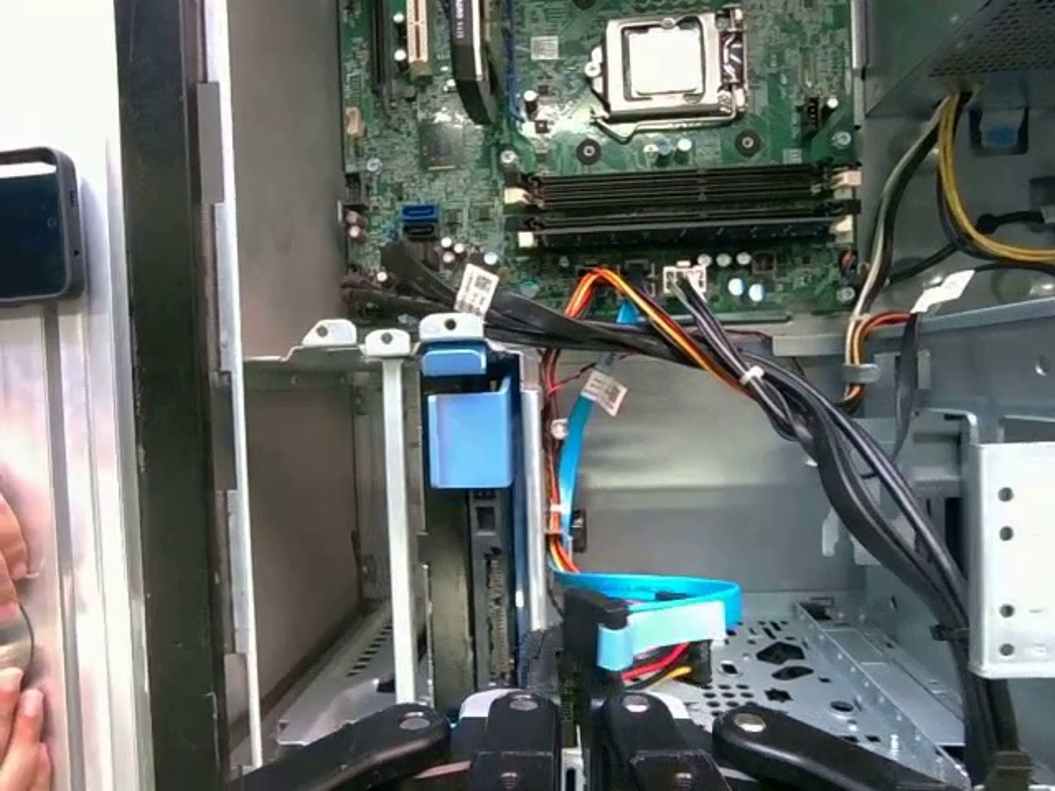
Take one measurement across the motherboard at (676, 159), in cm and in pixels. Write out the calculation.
Actual size ≈ 24.5 cm
Opposite edges: (345, 159), (856, 159)
Apparent size = 856 - 345 = 511 px
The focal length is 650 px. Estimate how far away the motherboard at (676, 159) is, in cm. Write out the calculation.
Depth = focal length × actual size / apparent size = 650 × 24.5 / 511 = 31.2 cm
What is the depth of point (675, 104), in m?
0.31
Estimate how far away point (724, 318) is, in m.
0.31
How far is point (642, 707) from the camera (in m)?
0.11
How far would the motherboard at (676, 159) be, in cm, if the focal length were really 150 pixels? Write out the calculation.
Depth = focal length × actual size / apparent size = 150 × 24.5 / 511 = 7.2 cm
